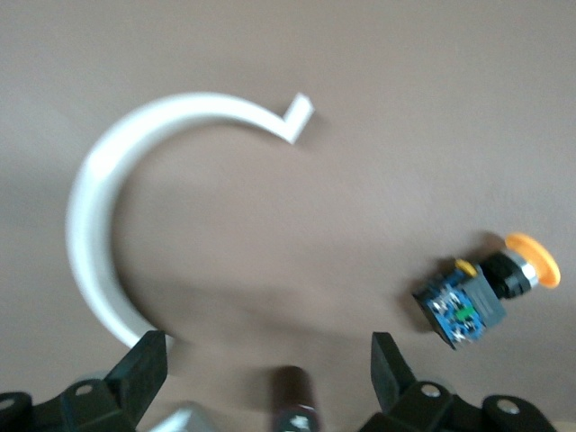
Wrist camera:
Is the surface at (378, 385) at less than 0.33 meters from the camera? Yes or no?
yes
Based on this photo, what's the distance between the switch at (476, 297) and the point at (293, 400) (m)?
0.12 meters
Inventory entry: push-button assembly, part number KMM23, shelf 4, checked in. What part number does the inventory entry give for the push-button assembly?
KMM23
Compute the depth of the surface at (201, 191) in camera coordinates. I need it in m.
0.22 meters
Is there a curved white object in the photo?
Yes, there is a curved white object.
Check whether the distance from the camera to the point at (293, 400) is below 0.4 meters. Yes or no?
yes
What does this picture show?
A robot gripper's black jaws are seen over a plain greyish surface holding a white C-shaped piece and a small blue and black device with an orange-yellow round end.
